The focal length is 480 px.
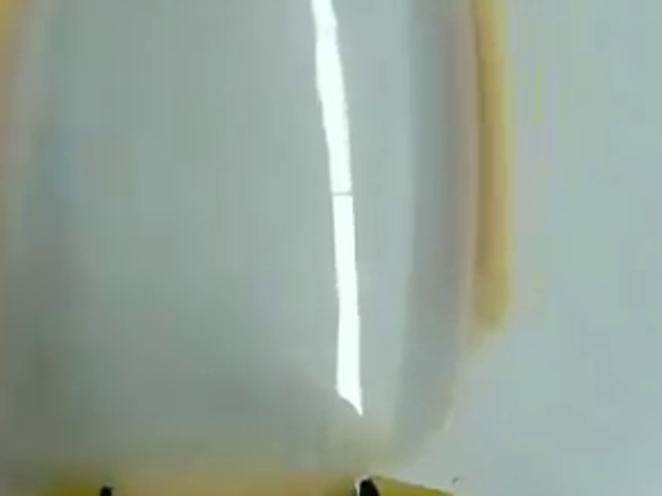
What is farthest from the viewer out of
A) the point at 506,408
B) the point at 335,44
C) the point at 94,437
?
the point at 506,408

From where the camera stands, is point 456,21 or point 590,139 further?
point 590,139

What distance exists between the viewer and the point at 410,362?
0.136 m

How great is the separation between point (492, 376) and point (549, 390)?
1.22 inches

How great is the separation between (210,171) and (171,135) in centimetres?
1.4

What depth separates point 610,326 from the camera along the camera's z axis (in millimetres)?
169

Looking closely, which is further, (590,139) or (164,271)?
(590,139)

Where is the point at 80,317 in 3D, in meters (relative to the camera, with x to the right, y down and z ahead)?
(-0.061, 0.017, 0.106)

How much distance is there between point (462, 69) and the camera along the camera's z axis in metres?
0.143

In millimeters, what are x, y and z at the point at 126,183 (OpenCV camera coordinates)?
(-50, -17, 110)

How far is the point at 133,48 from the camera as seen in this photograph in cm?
11.0

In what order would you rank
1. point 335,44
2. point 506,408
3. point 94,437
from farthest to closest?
point 506,408 → point 335,44 → point 94,437

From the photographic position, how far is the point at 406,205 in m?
0.135

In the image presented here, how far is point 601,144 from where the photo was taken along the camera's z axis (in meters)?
0.167

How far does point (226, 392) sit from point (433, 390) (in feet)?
0.204

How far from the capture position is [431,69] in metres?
0.139

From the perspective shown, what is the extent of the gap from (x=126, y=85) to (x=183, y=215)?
3.7 cm

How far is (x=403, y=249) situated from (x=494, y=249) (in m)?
0.033

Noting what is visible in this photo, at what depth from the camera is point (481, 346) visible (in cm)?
14.4

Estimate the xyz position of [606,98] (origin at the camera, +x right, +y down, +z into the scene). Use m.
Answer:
(0.117, -0.062, 0.170)

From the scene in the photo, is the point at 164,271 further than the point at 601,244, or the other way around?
the point at 601,244

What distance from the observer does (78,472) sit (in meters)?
0.104

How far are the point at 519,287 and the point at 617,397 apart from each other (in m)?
0.083
